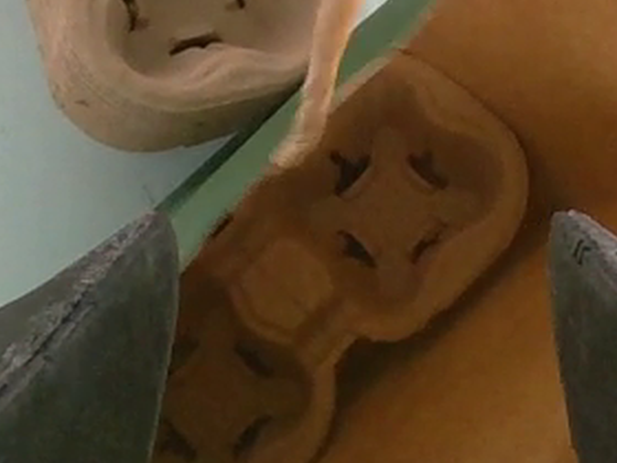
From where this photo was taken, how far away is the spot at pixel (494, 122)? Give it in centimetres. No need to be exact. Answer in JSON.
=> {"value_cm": 38}
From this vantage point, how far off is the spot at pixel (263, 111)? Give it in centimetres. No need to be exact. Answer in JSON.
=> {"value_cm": 37}
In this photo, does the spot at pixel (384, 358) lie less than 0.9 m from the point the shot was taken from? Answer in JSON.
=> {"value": true}
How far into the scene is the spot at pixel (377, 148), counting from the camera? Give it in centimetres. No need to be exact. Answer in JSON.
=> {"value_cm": 41}
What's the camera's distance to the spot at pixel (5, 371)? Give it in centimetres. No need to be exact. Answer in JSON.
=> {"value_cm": 9}
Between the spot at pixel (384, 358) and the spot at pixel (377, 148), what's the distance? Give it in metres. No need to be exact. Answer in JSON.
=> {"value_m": 0.09}
